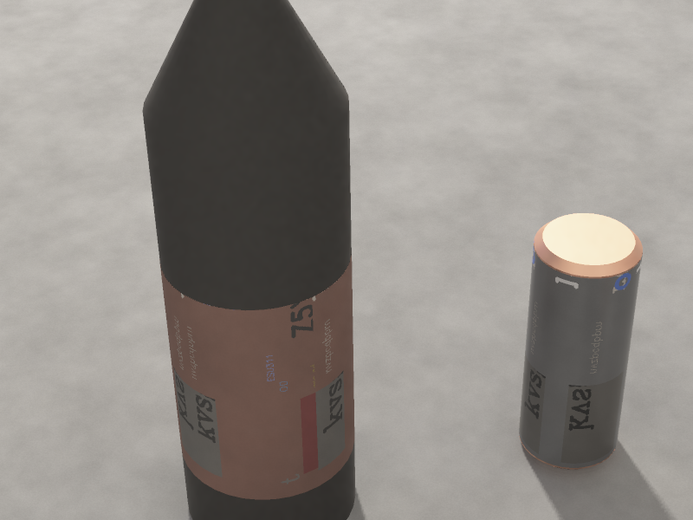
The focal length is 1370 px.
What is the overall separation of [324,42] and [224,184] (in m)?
0.61

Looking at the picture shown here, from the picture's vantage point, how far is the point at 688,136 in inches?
39.79

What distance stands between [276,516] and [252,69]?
0.23m

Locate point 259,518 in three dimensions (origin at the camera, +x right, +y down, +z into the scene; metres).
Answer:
(-0.042, 0.126, 0.666)

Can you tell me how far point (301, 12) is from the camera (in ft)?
3.92

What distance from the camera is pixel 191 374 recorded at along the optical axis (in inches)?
24.75

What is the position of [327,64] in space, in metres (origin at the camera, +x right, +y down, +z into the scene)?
(-0.008, -0.082, 0.574)

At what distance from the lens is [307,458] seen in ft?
2.13

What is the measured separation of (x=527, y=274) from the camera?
2.864ft

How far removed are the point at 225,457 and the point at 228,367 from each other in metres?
0.06

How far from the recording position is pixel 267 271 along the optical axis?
58.1 centimetres

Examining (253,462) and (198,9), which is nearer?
(198,9)

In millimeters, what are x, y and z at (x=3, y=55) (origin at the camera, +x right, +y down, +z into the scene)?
(-285, -170, 1136)

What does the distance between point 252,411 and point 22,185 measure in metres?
0.41

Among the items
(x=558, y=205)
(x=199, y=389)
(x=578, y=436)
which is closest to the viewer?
(x=199, y=389)

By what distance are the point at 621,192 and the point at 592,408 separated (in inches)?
11.27

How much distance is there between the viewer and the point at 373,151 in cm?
100.0

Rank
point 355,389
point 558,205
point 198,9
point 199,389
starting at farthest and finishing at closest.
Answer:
point 558,205 > point 355,389 > point 199,389 > point 198,9

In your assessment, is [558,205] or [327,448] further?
[558,205]

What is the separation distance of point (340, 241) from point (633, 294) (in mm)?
162

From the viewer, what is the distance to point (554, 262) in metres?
0.66

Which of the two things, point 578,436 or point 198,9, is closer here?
point 198,9

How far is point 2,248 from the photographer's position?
2.971ft
